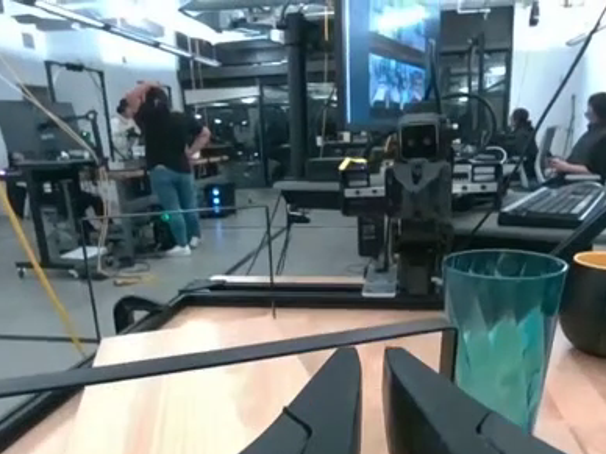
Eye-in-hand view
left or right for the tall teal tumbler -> right
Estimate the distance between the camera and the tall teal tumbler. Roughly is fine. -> 34 centimetres
